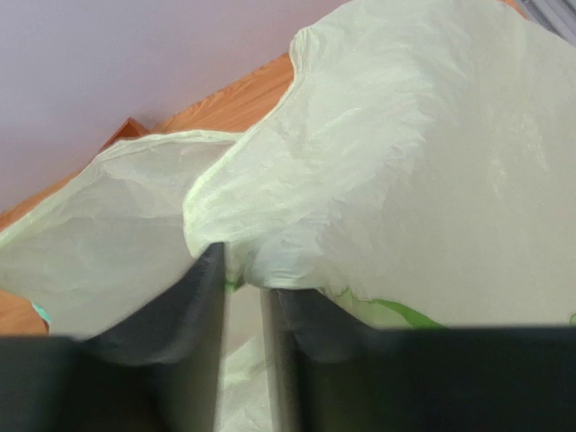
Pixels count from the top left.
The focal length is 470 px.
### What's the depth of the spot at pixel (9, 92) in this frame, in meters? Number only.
0.59

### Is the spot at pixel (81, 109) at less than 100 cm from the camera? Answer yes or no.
yes

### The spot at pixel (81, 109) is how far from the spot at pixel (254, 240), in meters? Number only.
0.60

